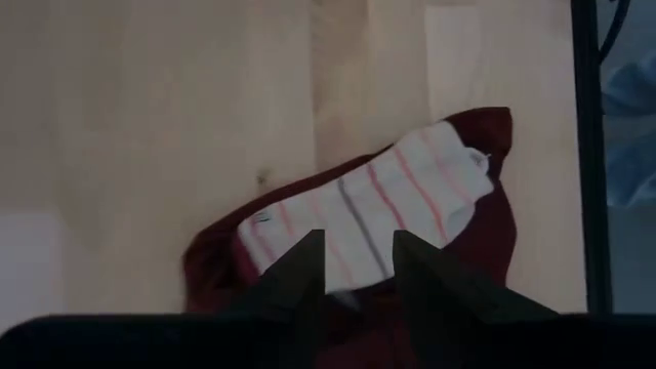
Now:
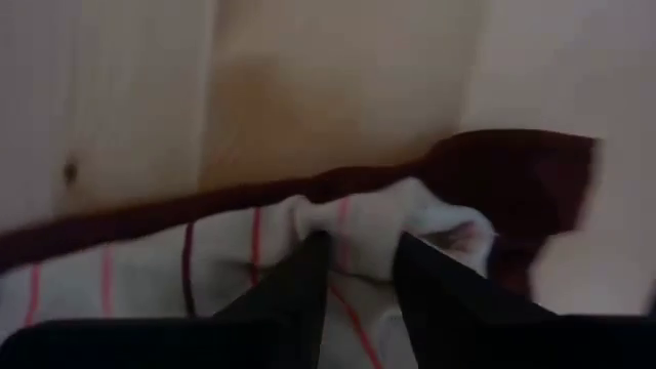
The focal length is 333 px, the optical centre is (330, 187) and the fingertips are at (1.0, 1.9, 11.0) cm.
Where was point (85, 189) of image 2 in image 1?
[267, 186]
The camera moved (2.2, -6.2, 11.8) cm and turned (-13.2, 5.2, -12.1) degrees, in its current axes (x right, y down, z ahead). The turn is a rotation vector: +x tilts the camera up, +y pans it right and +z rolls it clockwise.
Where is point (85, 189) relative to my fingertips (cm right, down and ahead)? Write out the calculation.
Match in image 1: (267, 186)
Lens distortion: small
Without the rotation = (267, 186) rotated by (13.2, -5.2, 12.1) degrees = (243, 90)
Shift in x = 243 - 85 = 158 px
Pixels from centre = 243 - 330 = -87 px
Depth = (focal length · move right - pixels from centre · move ahead) / shift = (333 · 2.2 - (-87) · 11.8) / 158 = (732.6 - (-1026.6)) / 158 = 1759.2 / 158 = 11.1 cm
Right of the camera = (x - centre x) · depth / focal length = (85 - 330) · 11.1 / 333 = -8.2 cm
Down from the camera = (y - centre y) · depth / focal length = (189 - 187) · 11.1 / 333 = 0.1 cm
Offset = (right, down, depth) - fingertips = (-8.2, 0.1, 11.1) - (1.0, 1.9, 11.0) = (-9.2, -1.8, 0.1) cm
Between the fingers? no
